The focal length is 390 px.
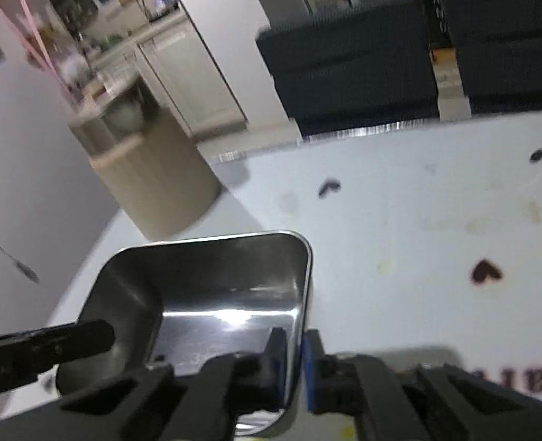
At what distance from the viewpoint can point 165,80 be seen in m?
2.44

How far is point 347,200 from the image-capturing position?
1.550ft

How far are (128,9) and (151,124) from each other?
9.021ft

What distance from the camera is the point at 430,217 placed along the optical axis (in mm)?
394

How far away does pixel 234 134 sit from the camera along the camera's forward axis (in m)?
2.55

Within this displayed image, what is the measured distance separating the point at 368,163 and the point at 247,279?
342mm

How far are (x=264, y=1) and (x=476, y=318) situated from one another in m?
2.00

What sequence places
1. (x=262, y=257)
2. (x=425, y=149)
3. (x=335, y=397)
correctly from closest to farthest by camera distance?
(x=335, y=397) → (x=262, y=257) → (x=425, y=149)

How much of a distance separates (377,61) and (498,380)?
0.74 m

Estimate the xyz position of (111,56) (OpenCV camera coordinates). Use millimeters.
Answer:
(-1107, -1144, 2399)

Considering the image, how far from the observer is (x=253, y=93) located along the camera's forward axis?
2282 millimetres

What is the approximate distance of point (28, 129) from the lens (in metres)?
0.93

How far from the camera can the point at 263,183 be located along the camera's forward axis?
578 millimetres

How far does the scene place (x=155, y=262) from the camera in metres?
0.22

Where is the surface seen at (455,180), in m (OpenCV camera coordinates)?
(0.210, -0.049, 0.414)

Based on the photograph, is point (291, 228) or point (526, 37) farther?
point (526, 37)

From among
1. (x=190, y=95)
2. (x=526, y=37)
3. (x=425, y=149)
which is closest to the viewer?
(x=425, y=149)

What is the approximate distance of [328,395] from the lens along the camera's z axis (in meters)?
0.09

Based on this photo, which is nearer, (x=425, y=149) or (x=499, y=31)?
(x=425, y=149)

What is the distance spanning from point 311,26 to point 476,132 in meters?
0.50

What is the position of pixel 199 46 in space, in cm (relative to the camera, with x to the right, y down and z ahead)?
(-43.7, -104.3, 217.5)

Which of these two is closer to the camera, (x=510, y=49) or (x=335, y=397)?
(x=335, y=397)

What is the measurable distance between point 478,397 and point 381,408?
24 mm
